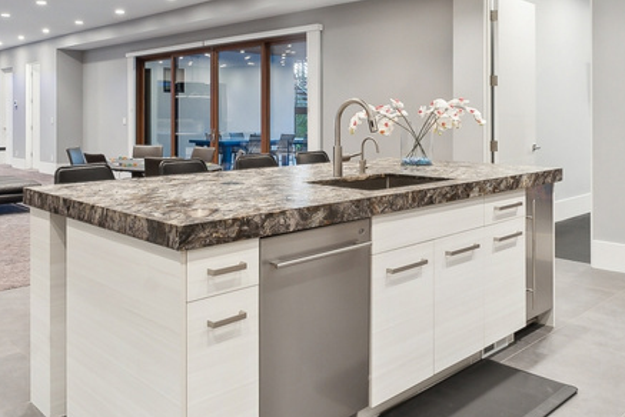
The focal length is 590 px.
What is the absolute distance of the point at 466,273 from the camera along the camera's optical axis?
9.44 feet

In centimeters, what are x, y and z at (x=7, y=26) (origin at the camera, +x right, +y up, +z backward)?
(-543, 323, -957)

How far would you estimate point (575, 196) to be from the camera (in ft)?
24.8

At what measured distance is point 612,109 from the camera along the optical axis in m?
4.92

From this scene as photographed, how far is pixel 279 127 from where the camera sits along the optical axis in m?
8.40

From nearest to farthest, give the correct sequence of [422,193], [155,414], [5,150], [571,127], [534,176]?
1. [155,414]
2. [422,193]
3. [534,176]
4. [571,127]
5. [5,150]

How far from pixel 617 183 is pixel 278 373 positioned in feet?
13.0

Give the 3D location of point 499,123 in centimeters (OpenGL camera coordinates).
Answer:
(170, 84, -570)

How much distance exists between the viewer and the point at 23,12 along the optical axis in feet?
27.1

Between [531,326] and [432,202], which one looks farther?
[531,326]

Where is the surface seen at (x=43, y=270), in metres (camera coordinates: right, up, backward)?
(-1.07, -0.24, -2.29)

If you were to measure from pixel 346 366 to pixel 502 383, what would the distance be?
40.6 inches

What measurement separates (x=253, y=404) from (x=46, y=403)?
103cm

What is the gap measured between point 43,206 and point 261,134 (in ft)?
21.3

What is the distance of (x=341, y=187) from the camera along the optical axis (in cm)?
271

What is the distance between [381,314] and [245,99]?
22.4ft

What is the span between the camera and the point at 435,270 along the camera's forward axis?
105 inches

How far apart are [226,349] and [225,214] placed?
39cm

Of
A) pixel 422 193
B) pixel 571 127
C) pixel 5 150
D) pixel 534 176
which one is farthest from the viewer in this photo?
pixel 5 150

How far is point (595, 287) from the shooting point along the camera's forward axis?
4.63 metres

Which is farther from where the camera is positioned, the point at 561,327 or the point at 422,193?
the point at 561,327

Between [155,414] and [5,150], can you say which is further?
[5,150]

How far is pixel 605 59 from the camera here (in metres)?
4.88
